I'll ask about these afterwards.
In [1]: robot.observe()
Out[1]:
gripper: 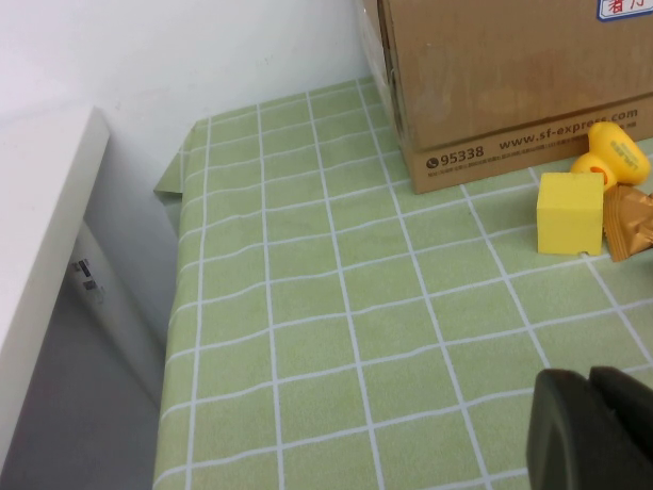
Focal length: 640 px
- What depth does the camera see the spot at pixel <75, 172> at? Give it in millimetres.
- 573 mm.
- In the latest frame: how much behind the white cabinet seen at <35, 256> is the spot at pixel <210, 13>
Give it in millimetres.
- 113 mm.
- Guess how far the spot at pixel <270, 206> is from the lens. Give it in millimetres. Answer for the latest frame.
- 506 mm.
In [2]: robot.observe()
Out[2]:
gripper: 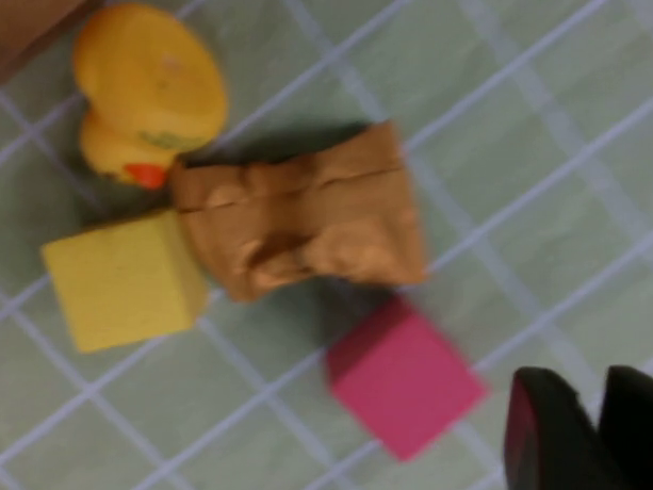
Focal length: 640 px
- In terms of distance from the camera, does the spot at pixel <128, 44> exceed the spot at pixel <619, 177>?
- No.
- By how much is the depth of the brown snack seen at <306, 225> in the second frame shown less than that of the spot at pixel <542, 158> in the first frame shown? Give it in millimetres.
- 254 mm.
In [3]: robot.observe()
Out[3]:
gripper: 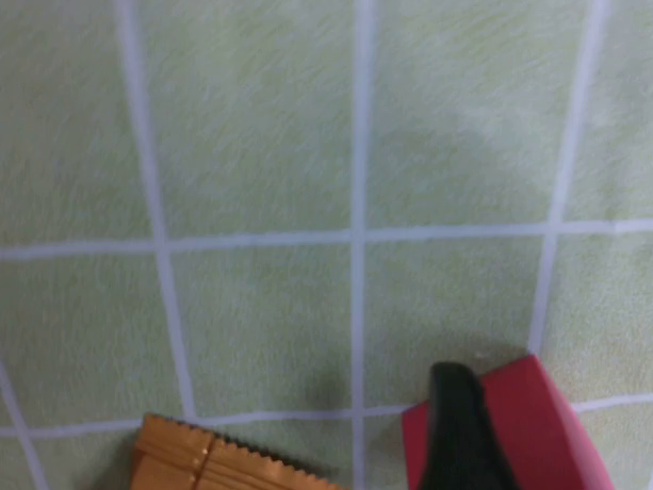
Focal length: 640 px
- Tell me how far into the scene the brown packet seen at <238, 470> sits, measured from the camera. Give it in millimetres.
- 157 mm.
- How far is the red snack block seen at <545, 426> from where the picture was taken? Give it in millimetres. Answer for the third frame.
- 128 mm.
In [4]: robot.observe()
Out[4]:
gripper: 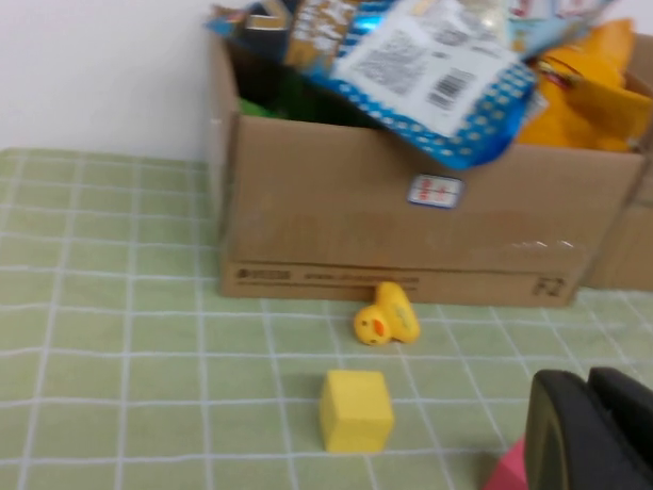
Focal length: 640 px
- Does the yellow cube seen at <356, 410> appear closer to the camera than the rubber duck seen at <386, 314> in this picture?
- Yes.
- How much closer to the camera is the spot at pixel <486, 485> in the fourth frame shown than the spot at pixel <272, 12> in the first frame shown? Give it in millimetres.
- 208 mm.
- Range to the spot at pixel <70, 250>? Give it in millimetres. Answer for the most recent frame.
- 504 mm.
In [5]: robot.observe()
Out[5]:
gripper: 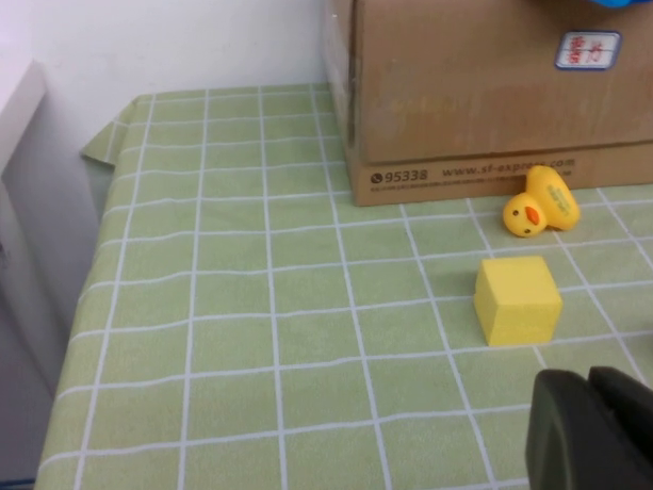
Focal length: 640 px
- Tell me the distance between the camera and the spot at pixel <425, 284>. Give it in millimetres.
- 411 mm.
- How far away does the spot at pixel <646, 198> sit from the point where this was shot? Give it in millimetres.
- 479 mm.
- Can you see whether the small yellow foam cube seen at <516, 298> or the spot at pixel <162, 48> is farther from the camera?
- The spot at pixel <162, 48>.
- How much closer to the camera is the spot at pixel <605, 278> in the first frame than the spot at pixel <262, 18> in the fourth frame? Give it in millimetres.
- 96 mm.
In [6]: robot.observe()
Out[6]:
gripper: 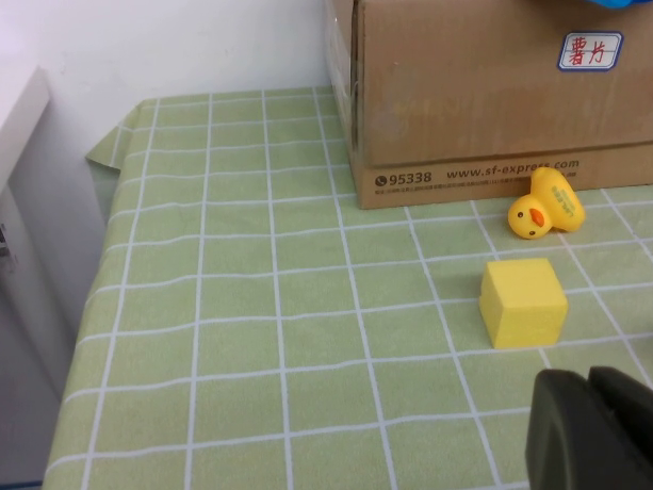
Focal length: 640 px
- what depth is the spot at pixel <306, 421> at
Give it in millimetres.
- 336 mm.
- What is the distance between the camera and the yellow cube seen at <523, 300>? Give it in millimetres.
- 350 mm.
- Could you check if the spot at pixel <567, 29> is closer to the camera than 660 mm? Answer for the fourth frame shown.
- Yes.
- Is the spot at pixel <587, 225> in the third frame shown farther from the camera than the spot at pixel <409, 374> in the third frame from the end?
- No.
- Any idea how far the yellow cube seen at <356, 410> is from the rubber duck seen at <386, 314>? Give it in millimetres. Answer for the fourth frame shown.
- 104 mm.
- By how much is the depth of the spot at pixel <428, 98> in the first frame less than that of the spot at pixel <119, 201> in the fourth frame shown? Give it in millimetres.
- 157 mm.
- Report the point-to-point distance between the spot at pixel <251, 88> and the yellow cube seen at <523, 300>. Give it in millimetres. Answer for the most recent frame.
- 389 mm.
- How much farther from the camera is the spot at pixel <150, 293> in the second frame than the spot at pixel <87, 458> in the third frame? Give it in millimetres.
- 31 mm.
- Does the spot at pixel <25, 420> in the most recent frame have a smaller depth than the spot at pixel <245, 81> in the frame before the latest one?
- No.
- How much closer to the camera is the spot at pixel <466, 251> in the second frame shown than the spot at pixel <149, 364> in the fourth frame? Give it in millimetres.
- 193 mm.
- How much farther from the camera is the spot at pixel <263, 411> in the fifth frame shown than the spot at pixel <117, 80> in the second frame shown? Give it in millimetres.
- 152 mm.
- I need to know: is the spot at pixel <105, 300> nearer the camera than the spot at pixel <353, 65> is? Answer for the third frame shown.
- No.
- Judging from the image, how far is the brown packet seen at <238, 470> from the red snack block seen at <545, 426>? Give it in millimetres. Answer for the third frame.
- 73 mm.
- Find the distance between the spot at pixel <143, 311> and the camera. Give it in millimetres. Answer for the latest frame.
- 400 mm.
